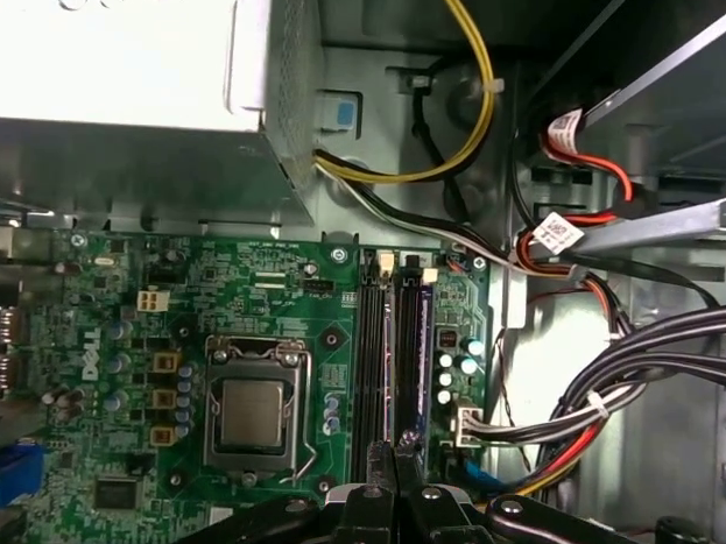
The estimated depth of the spot at pixel <169, 254> from the camera is 22.4cm.
The spot at pixel <201, 19> is at a depth of 9.7cm.
The distance from the camera to the spot at pixel <287, 446> is 22.9cm.
The range from the camera to the spot at pixel <459, 49> is 24.8cm.
The spot at pixel <287, 446> lies at a distance from the spot at pixel <403, 128> of about 17.7cm.
Of the pair the spot at pixel <164, 48> and the spot at pixel <403, 128>, the one farther out is the spot at pixel <403, 128>.
The spot at pixel <356, 129> sits 25.2cm from the camera.
